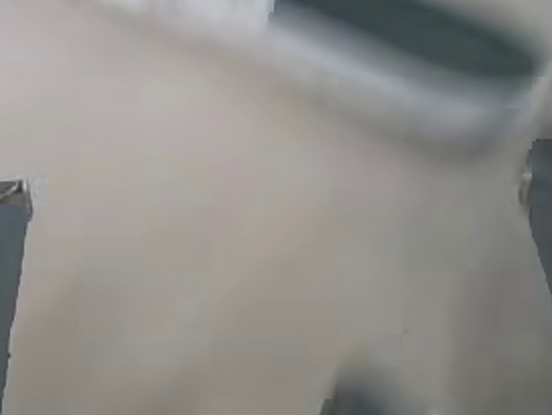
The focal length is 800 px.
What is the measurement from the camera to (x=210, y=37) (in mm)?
352

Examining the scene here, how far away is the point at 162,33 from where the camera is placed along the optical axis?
38.9 centimetres

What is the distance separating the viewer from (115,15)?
39.6 centimetres

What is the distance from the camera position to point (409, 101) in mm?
325

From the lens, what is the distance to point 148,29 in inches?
15.43
